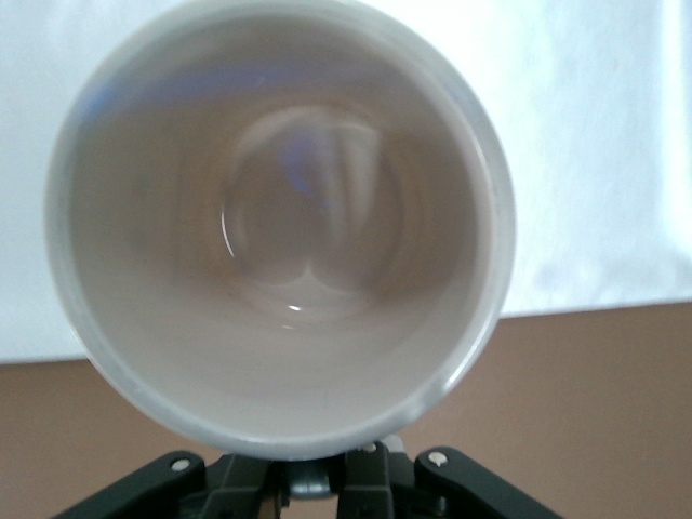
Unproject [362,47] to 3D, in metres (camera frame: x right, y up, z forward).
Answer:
(0.004, 0.055, 0.108)

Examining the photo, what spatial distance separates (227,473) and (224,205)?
9.0 centimetres

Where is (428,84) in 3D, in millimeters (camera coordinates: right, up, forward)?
(34, 76, 178)

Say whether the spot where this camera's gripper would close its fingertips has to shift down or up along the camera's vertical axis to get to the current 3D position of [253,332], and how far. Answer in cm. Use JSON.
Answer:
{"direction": "up", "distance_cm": 3.8}

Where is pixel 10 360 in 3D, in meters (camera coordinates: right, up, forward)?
(-0.206, -0.061, 0.253)

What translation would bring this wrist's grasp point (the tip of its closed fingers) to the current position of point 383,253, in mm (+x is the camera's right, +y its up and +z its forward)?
(25, 63, 2)

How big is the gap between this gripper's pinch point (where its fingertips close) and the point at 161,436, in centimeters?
15.2

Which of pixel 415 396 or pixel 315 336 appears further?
pixel 315 336

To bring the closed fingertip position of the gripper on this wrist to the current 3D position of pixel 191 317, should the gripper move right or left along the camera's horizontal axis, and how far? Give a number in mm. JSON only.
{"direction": "left", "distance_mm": 31}

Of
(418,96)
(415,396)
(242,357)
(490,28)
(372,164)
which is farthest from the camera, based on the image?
(490,28)

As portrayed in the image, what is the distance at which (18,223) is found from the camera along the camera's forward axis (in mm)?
247

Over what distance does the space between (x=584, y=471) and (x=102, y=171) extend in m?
0.315

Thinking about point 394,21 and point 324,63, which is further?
point 394,21

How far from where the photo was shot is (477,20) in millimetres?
244

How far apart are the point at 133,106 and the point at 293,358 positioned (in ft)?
0.238

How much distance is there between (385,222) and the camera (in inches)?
6.49

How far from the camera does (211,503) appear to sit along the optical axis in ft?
0.290

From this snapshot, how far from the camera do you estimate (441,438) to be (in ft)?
0.869

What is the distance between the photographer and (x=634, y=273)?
0.258m

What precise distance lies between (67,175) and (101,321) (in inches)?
1.15

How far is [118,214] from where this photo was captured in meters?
0.097

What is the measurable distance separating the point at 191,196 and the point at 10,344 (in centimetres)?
20.7

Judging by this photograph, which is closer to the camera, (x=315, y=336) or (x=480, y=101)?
(x=315, y=336)

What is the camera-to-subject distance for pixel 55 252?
81mm

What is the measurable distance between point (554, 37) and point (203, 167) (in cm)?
22.6

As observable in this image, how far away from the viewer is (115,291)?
0.295ft

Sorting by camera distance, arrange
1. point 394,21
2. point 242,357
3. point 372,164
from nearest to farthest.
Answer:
point 242,357 → point 372,164 → point 394,21
